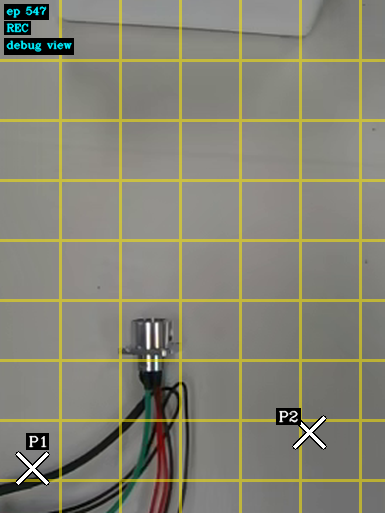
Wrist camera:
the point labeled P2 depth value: 0.368 m
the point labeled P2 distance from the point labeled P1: 0.173 m
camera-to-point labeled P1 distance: 0.349 m
